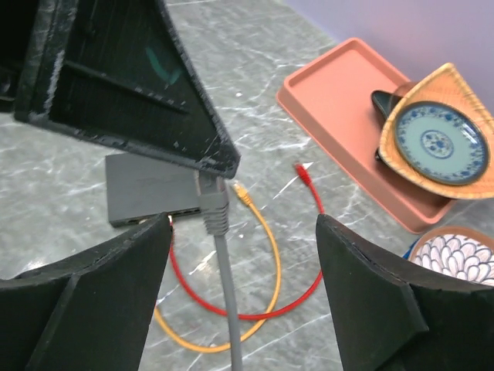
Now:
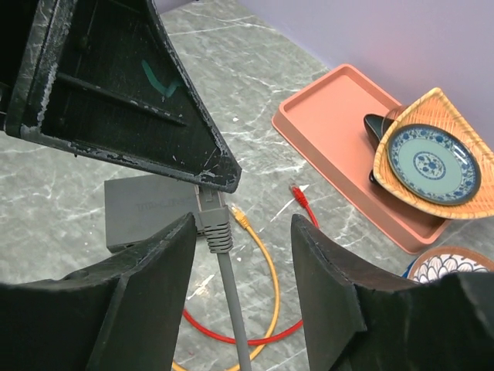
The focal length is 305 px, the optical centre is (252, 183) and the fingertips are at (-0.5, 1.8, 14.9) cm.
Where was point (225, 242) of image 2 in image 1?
[221, 225]
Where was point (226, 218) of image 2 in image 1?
[224, 202]
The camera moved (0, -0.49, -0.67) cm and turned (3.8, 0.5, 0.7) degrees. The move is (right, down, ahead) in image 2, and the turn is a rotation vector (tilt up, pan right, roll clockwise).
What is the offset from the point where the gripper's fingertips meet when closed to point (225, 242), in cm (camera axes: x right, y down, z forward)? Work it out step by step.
Match in image 1: (221, 225)
Lens distortion: small
Without the rotation = (221, 225) rotated by (-3.8, -0.5, -0.7) degrees = (219, 246)
Parallax in x = 219 - 225 = -6 px, too small to triangulate
Depth by eye ~ 14.8 cm
Right of the camera = (x - centre x) * depth / focal length = (225 - 252) * 14.8 / 305 = -1.3 cm
Down from the camera = (y - centre y) * depth / focal length = (242 - 183) * 14.8 / 305 = 2.9 cm
From the fingertips = (right, down, depth) - fingertips = (-1.3, 2.9, 14.8) - (-0.5, 1.8, 14.9) = (-0.8, 1.1, -0.1) cm
If I closed now, would that point be between the fingertips? yes
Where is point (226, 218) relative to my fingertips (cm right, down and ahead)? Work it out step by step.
Match in image 1: (224, 202)
Lens distortion: small
Without the rotation = (224, 202) rotated by (-3.8, -0.5, -0.7) degrees = (221, 223)
Parallax in x = 221 - 226 = -5 px, too small to triangulate
Depth by eye ~ 14.6 cm
Right of the camera = (x - centre x) * depth / focal length = (226 - 252) * 14.6 / 305 = -1.2 cm
Down from the camera = (y - centre y) * depth / focal length = (218 - 183) * 14.6 / 305 = 1.7 cm
From the fingertips = (right, down, depth) - fingertips = (-1.2, 1.7, 14.6) - (-0.5, 1.8, 14.9) = (-0.7, -0.1, -0.3) cm
If I closed now, would that point be between the fingertips? yes
